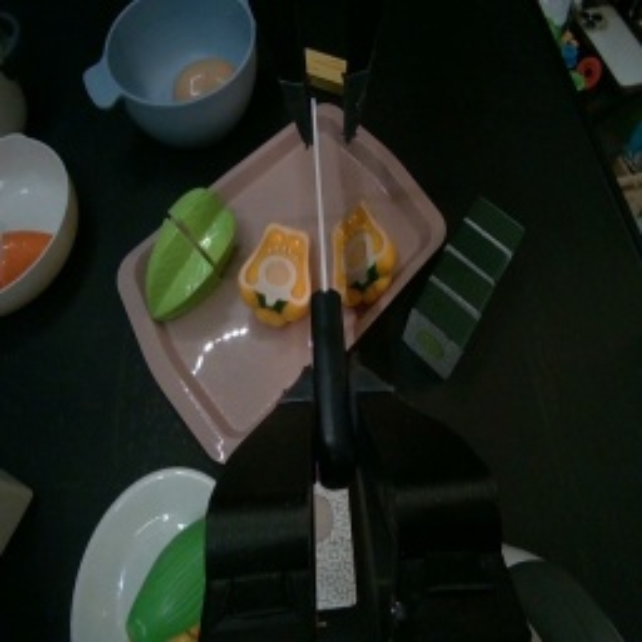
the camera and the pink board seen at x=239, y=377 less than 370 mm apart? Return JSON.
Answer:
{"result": true}
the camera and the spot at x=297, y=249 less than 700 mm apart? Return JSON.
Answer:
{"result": true}
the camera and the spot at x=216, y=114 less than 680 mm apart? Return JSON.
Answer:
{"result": true}
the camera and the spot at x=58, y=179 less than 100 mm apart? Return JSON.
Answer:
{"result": false}
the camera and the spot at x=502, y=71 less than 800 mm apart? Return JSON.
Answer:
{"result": true}
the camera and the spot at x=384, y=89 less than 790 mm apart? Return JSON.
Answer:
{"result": true}
